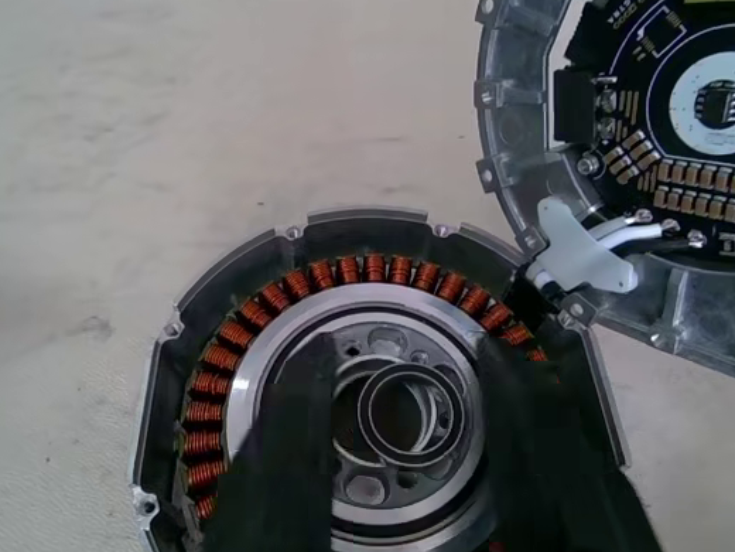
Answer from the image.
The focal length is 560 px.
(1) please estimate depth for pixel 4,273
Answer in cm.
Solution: 15.2 centimeters
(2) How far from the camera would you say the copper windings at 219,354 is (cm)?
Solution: 11.6 centimeters
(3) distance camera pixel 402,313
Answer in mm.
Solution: 123 millimeters
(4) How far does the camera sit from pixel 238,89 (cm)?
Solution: 19.8 centimeters
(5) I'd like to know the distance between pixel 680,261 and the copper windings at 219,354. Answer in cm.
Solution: 9.0 centimeters
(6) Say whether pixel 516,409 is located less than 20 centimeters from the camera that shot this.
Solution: yes
